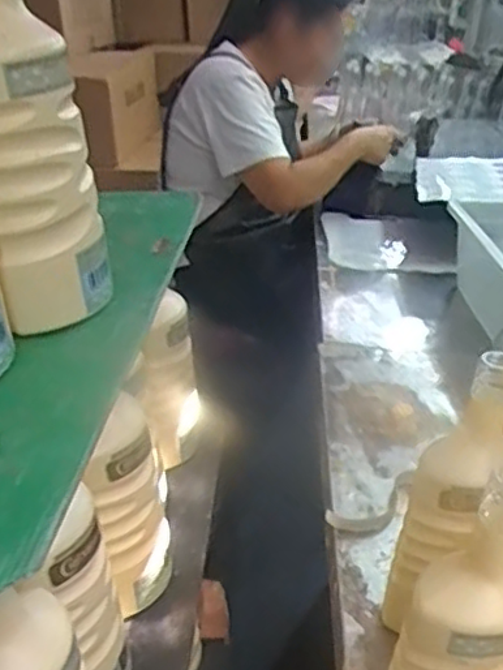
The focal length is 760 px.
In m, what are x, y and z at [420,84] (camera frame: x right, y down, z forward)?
(0.491, -0.703, 2.325)

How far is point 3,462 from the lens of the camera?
15.64 inches

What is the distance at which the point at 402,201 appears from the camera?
5.888 ft

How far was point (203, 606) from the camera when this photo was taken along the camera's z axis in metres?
0.972

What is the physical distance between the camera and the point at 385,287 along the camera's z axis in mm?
1464

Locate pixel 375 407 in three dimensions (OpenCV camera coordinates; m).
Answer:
(0.169, 0.100, 1.013)

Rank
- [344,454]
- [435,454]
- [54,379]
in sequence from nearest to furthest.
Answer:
[54,379] < [435,454] < [344,454]

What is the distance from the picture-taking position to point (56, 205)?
513 millimetres

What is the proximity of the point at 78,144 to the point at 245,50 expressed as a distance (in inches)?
48.71

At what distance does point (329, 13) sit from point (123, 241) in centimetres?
115.2

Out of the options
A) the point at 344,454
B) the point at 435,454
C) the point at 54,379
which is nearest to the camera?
the point at 54,379

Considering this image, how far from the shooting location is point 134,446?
0.595m

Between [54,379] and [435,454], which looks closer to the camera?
[54,379]

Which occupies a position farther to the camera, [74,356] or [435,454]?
[435,454]

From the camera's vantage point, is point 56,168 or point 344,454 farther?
point 344,454

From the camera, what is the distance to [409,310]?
1.438 meters

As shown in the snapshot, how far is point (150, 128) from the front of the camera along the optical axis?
7.732ft

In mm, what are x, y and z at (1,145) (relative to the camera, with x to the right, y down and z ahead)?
(-146, -107, 478)

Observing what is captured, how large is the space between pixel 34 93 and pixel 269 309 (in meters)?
1.345

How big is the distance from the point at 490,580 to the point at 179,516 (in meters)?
0.406

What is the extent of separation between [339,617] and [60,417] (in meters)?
0.350

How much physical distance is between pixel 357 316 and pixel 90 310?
2.586 feet

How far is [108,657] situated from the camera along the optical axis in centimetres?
52.5
